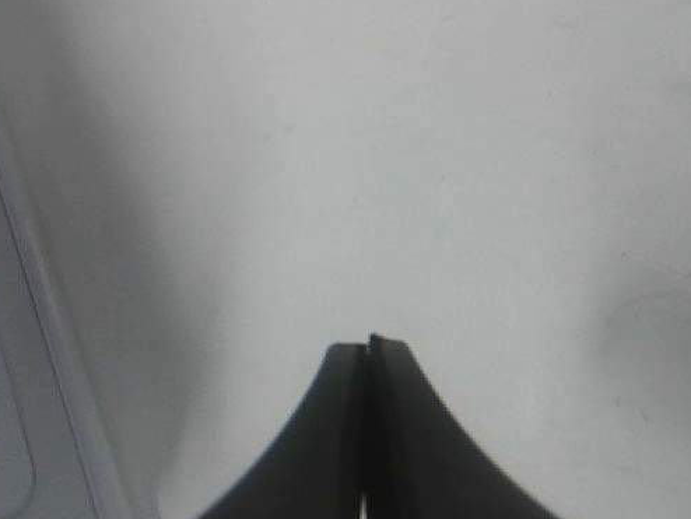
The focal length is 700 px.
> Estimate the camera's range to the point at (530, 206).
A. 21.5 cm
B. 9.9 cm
A.
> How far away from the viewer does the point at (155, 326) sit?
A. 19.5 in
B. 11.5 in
B.
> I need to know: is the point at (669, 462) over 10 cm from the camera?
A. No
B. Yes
B.
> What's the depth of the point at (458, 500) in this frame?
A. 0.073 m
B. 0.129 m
A.
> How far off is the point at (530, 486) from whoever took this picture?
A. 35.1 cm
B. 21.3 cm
B.
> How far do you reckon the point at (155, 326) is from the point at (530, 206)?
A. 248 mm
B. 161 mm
B.
